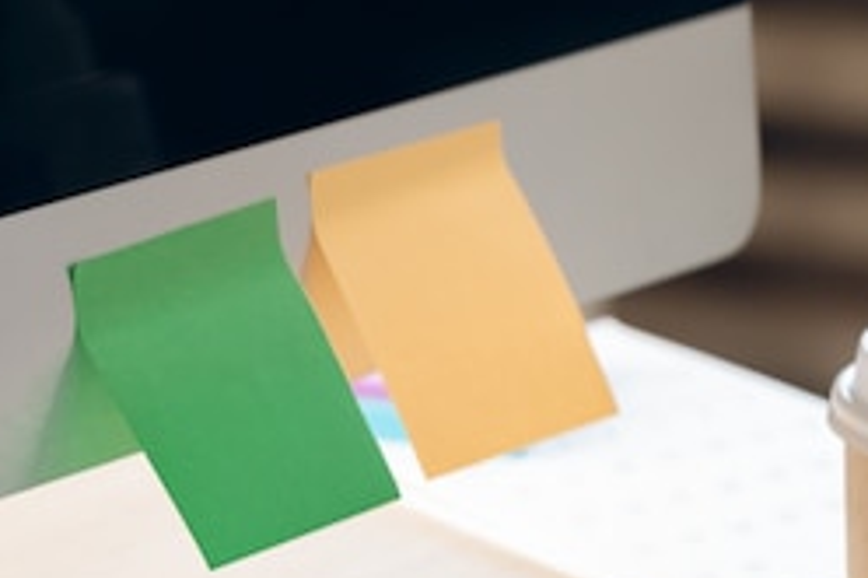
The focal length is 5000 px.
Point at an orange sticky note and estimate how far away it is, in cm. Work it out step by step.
Location: (456, 296)
Edge pixels: (379, 152), (533, 443)
Apparent size = √((533 - 379)² + (443 - 152)²) = 329 px
True size ≈ 8.1 cm
Distance = focal length · true size / apparent size = 5000 · 8.1 / 329 = 123.1 cm
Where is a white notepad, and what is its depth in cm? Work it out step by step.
Location: (666, 492)
Edge pixels: (390, 460), (841, 509)
Apparent size = √((841 - 390)² + (509 - 460)²) = 454 px
True size ≈ 12.4 cm
Distance = focal length · true size / apparent size = 5000 · 12.4 / 454 = 136.6 cm
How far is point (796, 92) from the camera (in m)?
1.69
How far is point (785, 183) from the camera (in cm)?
170.6
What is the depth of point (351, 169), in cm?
121.2
